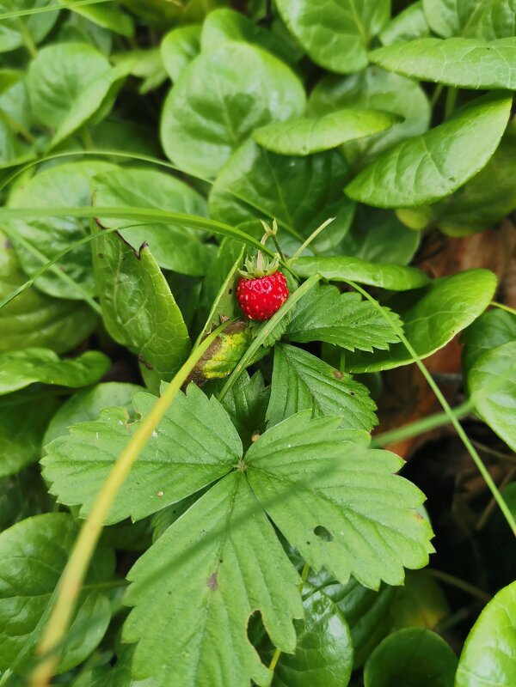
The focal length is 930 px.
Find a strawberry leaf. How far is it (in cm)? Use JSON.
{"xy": [340, 321], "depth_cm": 22.5}
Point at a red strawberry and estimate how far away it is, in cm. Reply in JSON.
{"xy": [261, 294], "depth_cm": 21.5}
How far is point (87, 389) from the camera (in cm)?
25.8
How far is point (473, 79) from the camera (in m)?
0.223
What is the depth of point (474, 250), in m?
0.306
